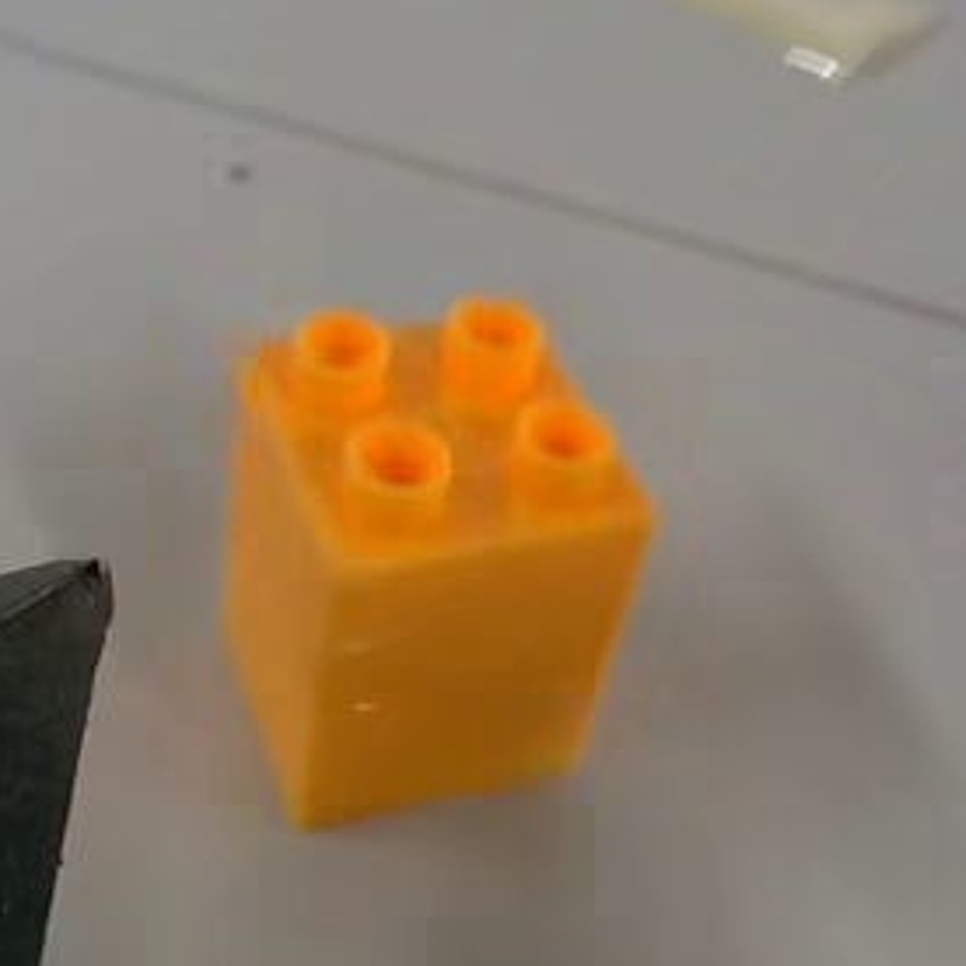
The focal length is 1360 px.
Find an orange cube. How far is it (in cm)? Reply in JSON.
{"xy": [439, 526], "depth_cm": 11.9}
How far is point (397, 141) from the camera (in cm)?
23.4
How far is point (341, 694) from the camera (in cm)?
12.3
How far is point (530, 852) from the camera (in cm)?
13.4
